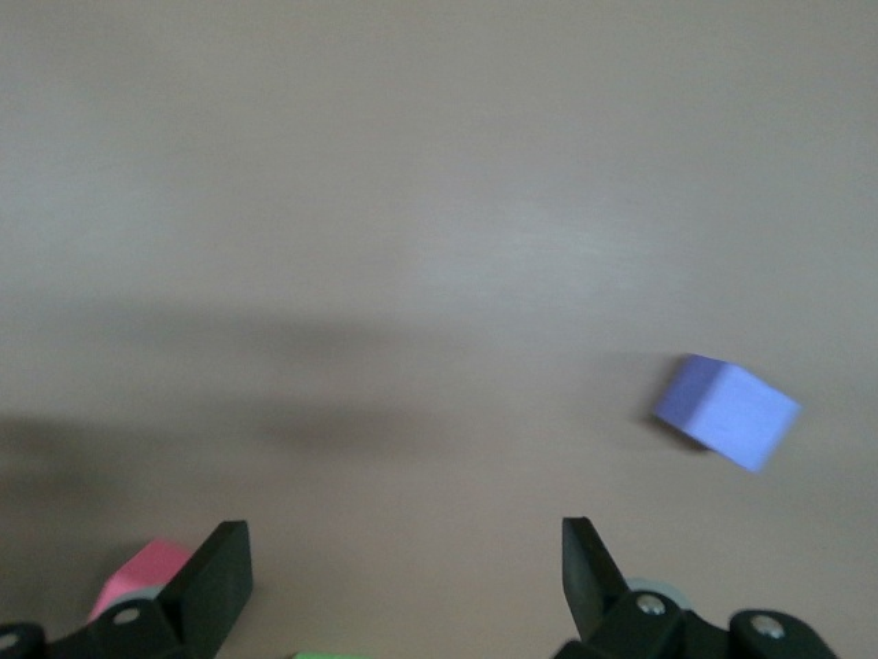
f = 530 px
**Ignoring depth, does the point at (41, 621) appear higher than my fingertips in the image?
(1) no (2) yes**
1

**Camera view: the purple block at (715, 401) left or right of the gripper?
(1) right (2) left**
1

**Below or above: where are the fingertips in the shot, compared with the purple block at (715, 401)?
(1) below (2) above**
1

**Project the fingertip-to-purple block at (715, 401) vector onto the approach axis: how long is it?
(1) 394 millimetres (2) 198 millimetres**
2

